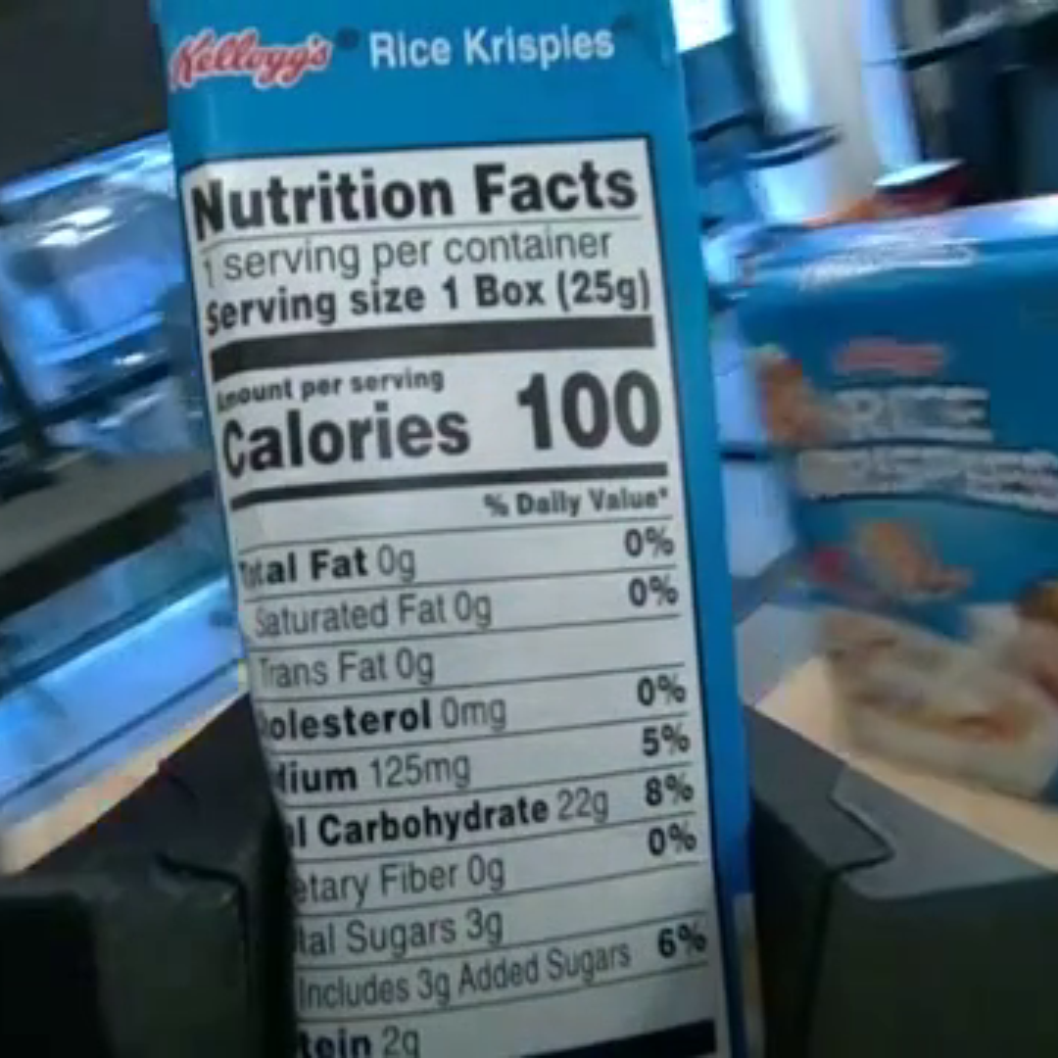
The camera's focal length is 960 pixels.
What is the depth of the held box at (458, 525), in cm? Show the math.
Real size ~ 3.6 cm
Edge pixels: (231, 553), (715, 494)
Size in pixels = sqrt((715 - 231)**2 + (553 - 494)**2) = 488 px
Distance from the camera = focal length * real size / size in pixels = 960 * 3.6 / 488 = 7.1 cm
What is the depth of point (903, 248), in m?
0.18
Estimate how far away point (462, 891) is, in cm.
7.1
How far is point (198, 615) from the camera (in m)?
3.48
